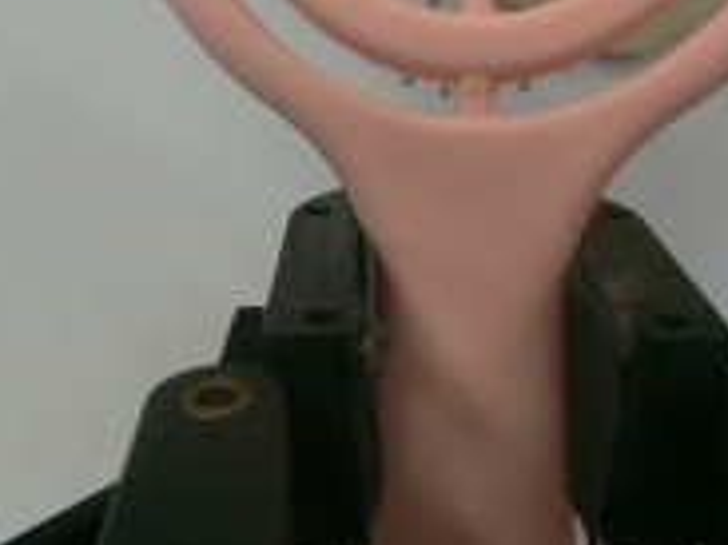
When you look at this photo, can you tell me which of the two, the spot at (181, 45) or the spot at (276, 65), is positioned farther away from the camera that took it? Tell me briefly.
The spot at (181, 45) is the more distant one.
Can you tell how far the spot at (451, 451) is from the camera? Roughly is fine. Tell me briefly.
Approximately 9 cm.
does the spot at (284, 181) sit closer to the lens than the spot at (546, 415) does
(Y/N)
N.
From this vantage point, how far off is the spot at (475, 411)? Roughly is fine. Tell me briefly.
Looks like 9 cm.
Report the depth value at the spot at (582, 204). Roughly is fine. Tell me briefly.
The camera is 8 cm from the spot at (582, 204).
